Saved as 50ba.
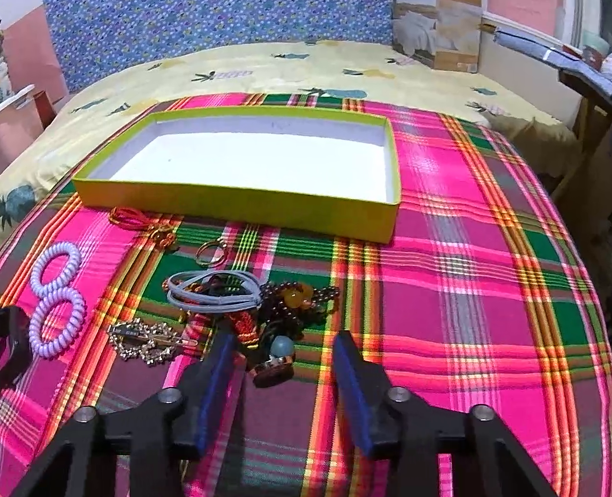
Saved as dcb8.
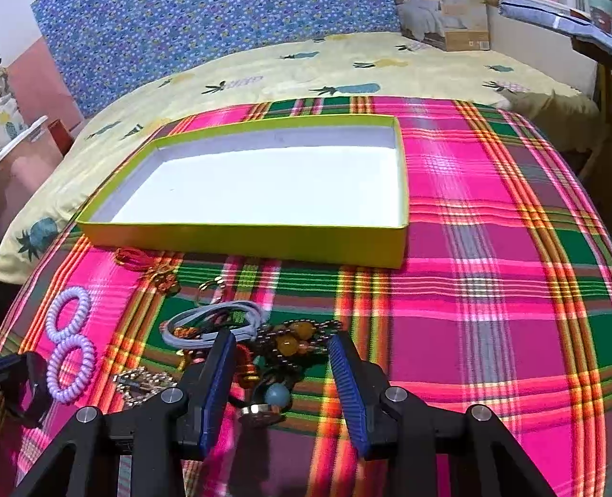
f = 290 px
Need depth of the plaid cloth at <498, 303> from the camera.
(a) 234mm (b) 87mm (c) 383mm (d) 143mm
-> d
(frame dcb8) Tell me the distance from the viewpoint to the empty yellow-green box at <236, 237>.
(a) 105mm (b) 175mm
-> b
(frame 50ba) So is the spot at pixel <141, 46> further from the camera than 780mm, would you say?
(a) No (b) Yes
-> b
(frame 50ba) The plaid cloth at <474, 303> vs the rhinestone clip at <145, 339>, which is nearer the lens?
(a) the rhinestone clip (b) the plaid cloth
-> a
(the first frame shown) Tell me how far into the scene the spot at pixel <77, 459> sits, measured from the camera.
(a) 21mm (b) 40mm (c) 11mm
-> b
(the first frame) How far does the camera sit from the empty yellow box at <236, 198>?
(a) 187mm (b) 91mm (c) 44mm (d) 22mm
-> a
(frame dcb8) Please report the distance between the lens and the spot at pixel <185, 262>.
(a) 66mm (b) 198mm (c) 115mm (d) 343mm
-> b
